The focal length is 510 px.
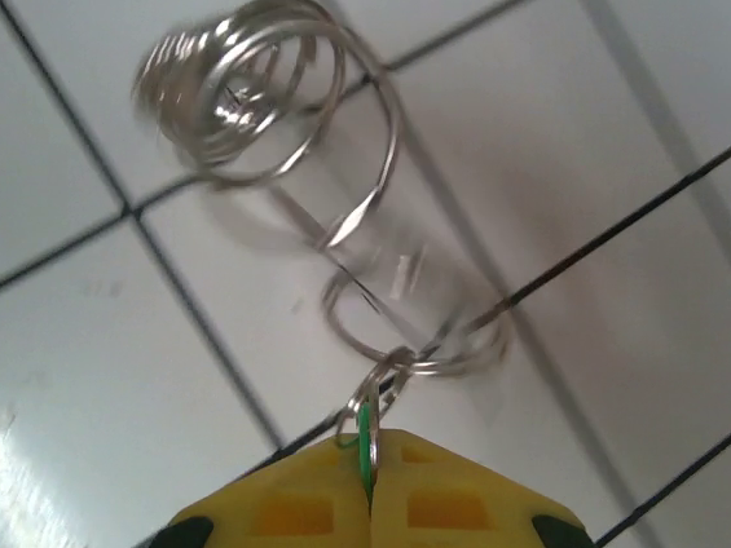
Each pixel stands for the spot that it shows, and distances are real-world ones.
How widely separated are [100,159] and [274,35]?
0.246 feet

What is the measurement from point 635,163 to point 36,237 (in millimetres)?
227

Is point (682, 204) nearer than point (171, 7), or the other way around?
point (171, 7)

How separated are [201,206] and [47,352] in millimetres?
70

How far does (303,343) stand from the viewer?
18.2 cm

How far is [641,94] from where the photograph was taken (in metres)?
0.21

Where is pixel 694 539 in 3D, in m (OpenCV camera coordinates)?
(0.133, 0.108, 0.207)

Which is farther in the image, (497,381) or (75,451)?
(497,381)

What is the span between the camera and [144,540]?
0.17 meters

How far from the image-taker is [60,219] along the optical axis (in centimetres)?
17.0

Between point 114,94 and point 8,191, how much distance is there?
0.157ft

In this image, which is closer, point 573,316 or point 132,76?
point 132,76

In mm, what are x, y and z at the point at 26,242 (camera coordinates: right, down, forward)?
(-113, -11, 167)

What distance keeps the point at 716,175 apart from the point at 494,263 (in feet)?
0.35

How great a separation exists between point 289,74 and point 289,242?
0.06 meters

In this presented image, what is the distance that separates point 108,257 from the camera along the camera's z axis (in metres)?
0.17

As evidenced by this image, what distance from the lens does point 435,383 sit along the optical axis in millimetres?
190

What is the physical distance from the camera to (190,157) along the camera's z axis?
17.8 cm

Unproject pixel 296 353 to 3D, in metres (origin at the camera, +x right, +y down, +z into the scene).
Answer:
(-0.024, 0.028, 0.182)

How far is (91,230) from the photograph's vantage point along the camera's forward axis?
6.75 inches

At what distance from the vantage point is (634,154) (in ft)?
0.69
